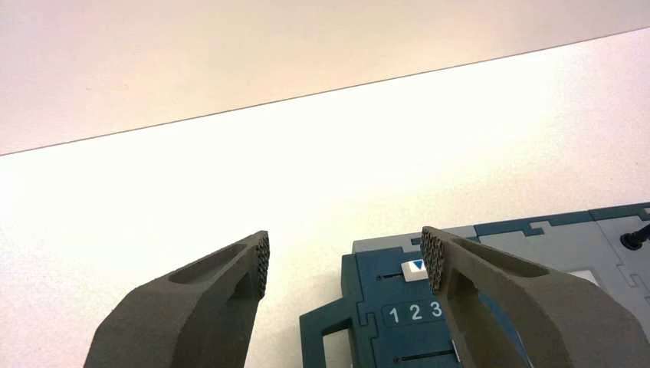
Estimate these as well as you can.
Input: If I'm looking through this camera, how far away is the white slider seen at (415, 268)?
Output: Around 9.7 inches.
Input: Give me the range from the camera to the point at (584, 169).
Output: Around 15.6 inches.
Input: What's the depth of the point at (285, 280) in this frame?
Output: Around 13.5 inches.
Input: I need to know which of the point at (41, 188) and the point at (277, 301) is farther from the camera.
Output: The point at (41, 188).
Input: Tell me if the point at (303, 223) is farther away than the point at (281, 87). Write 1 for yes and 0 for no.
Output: 0
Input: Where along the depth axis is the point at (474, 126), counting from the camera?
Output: Around 17.3 inches.
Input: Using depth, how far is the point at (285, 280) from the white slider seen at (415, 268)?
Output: Around 5.8 inches.
